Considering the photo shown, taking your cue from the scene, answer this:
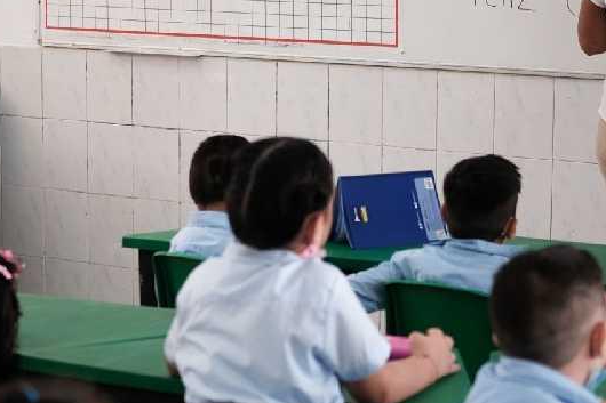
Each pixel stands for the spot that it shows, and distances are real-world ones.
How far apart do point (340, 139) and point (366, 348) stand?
11.2ft

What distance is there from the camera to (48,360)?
11.3 ft

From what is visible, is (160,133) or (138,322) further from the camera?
(160,133)

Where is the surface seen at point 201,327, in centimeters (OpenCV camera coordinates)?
(-19, 23, 300)

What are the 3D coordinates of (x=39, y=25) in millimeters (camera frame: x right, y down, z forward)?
(-1144, -765, 6989)

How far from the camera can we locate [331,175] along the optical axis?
3023mm

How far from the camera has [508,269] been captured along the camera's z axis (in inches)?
97.5

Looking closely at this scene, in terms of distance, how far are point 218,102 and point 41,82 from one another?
3.07ft

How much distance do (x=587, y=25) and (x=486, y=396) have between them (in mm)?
2988

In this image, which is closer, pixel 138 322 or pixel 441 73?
pixel 138 322

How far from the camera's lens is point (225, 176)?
4191 mm

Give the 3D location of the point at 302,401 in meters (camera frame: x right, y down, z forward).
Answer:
(0.00, 0.36, 2.93)

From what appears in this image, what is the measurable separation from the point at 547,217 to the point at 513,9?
77 cm

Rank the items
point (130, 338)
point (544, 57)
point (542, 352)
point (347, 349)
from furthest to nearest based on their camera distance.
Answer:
1. point (544, 57)
2. point (130, 338)
3. point (347, 349)
4. point (542, 352)

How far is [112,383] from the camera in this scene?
3.38m

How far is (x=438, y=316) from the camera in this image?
3.75m

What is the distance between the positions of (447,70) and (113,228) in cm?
180

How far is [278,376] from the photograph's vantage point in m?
2.91

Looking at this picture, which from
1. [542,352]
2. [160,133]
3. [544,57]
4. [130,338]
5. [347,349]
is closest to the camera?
[542,352]

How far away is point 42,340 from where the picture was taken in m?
3.64

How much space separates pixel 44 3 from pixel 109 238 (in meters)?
1.05

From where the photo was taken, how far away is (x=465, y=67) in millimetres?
5918

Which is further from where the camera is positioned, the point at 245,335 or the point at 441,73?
the point at 441,73
